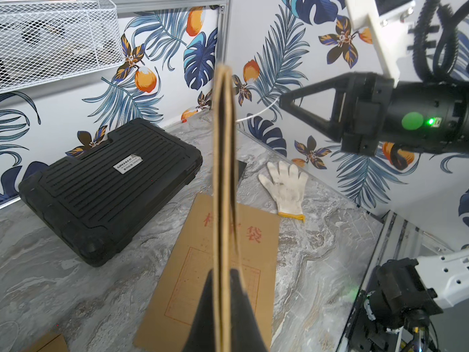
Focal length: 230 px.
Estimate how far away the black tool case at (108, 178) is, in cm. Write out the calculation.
Physical size: about 36.0 cm
Edge pixels: (55, 232), (159, 128)
Apparent size = sqrt((159 - 55)^2 + (232 - 128)^2) = 147 px
Distance from the camera = focal length * physical size / apparent size = 230 * 36.0 / 147 = 56.3 cm
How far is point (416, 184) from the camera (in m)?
0.604
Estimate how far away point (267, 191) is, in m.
0.685
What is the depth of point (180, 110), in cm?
91.0
